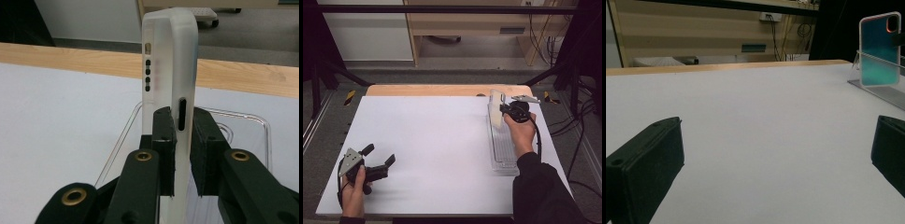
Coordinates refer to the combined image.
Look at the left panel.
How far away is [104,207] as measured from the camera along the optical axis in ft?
0.203

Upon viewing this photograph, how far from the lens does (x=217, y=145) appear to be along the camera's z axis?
0.074 m

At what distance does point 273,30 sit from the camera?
151.5cm

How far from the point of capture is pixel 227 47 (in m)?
1.441

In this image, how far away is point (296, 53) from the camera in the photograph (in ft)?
4.219

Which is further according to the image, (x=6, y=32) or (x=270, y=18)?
(x=270, y=18)

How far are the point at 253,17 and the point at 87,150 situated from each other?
77.44 inches

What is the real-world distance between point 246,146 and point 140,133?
0.380 ft

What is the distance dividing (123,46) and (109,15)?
0.744 ft

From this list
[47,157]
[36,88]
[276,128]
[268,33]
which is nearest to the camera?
[276,128]

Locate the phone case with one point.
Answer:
[169, 70]

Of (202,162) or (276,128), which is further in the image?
(276,128)

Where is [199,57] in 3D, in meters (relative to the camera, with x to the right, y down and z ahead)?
(0.352, -0.384, 1.403)

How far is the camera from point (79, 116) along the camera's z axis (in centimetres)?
27.1

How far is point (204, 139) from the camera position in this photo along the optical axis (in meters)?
0.077

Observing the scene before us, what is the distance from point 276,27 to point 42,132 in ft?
6.072

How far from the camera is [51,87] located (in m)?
0.323

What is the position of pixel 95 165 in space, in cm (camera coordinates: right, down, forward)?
(-5.6, 5.6, 21.6)
